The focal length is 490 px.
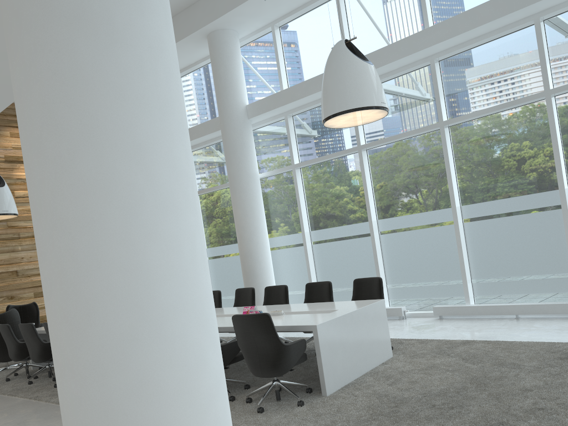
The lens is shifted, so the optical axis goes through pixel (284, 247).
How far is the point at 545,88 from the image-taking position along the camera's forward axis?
6.93 metres

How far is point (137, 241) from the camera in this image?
176 cm

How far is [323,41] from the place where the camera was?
31.2 ft

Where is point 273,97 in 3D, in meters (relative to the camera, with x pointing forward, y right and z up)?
(9.75, -0.21, 2.96)

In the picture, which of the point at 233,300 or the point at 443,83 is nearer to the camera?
the point at 443,83

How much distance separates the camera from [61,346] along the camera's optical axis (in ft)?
5.87

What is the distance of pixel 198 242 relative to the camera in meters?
1.97

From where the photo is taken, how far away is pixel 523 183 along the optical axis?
740cm

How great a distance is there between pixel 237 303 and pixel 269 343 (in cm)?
371

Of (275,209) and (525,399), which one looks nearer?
(525,399)

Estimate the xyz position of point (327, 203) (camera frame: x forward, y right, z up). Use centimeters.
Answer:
(982, 87, 86)

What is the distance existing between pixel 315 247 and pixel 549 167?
452 centimetres

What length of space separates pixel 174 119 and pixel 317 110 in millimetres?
8220

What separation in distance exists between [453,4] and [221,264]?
723 centimetres

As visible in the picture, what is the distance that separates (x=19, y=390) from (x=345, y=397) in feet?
17.4

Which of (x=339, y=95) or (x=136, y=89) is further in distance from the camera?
(x=339, y=95)

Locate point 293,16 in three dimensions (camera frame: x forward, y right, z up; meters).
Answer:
(9.79, 0.18, 4.59)

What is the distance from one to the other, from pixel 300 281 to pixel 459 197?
3.78m

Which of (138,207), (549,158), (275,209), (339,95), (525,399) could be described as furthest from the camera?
(275,209)

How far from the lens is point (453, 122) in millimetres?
7858

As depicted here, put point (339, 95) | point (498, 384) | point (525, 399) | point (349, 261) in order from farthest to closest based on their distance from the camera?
point (349, 261) → point (339, 95) → point (498, 384) → point (525, 399)

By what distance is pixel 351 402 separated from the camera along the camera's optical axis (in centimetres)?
465

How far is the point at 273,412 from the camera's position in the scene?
15.4ft
